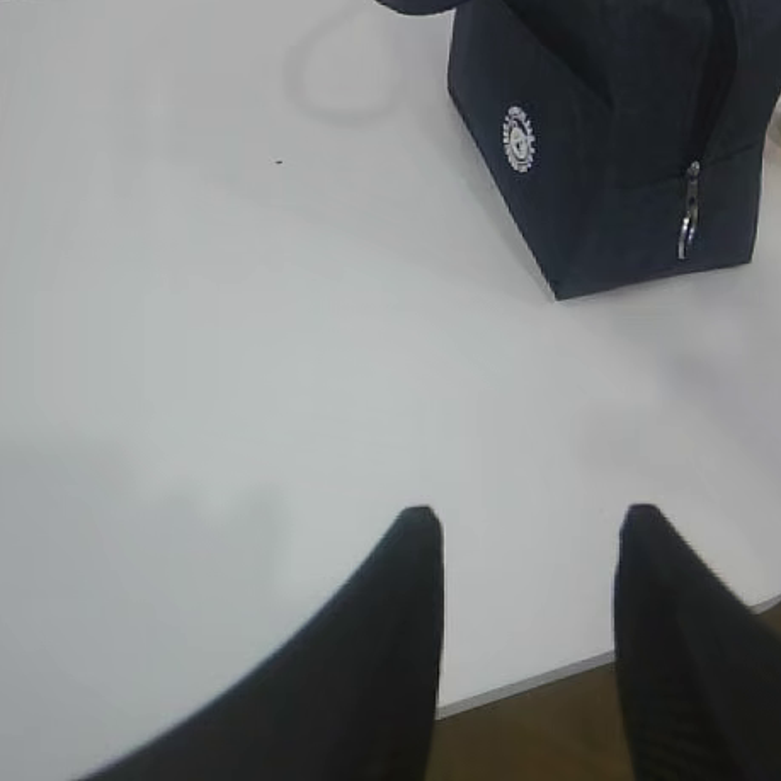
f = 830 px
How far up or down in the gripper frame must the TCP shift to be aligned with the bag at pixel x=625, y=108? I need it in meters. up by 0.037 m
The bag at pixel x=625, y=108 sideways from the fingers: how far? I need it in meters. right by 0.046 m
Along the approach axis only, how far from the fingertips to the bag at pixel x=625, y=108? I need it in meters. about 0.288 m
